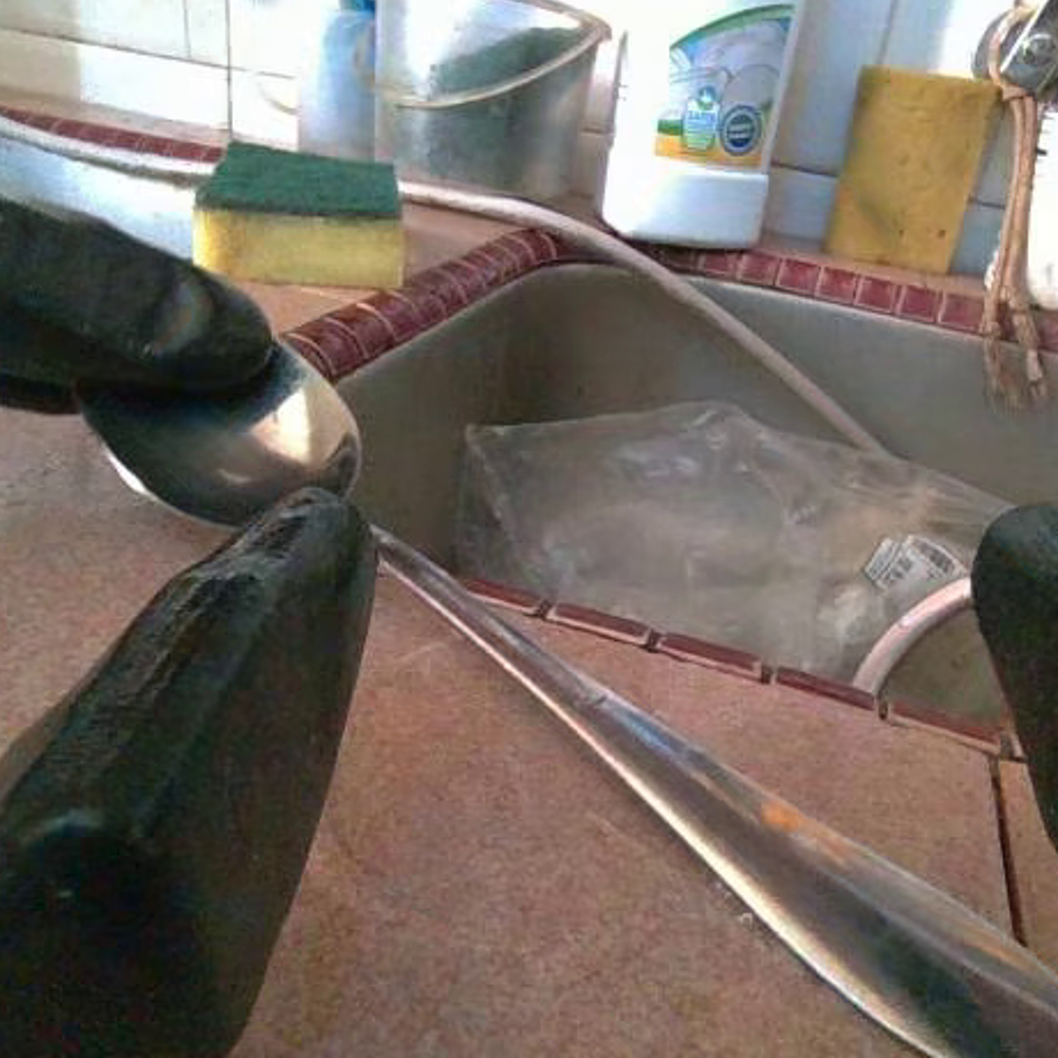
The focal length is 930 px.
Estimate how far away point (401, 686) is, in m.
0.14
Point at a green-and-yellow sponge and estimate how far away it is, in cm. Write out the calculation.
Position in the image: (281, 217)
Opposite edges: (194, 209), (398, 220)
Apparent span = √((398 - 194)² + (220 - 209)²) = 204 px
Physical span ≈ 6.5 cm
Distance from the camera = focal length · physical span / apparent span = 930 · 6.5 / 204 = 29.6 cm
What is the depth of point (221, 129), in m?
0.59
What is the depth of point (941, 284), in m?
0.45
